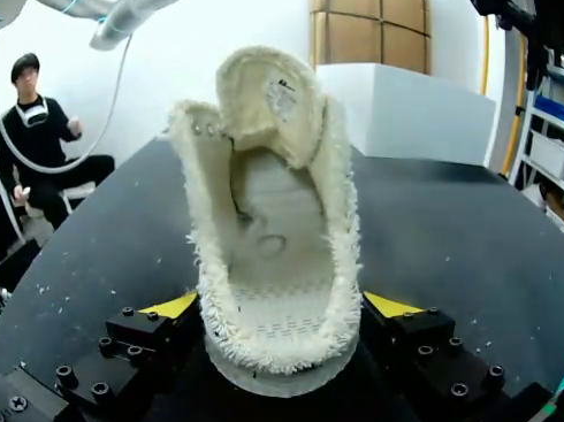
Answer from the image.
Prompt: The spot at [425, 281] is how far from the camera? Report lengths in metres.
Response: about 0.141 metres

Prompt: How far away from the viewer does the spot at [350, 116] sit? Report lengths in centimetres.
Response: about 39.3 centimetres

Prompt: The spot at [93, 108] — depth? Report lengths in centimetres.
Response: about 123.4 centimetres

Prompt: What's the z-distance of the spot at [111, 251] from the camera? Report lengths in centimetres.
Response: about 16.0 centimetres

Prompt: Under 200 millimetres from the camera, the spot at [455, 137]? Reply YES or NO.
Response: NO

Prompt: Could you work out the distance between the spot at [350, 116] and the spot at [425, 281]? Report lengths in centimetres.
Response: about 33.1 centimetres

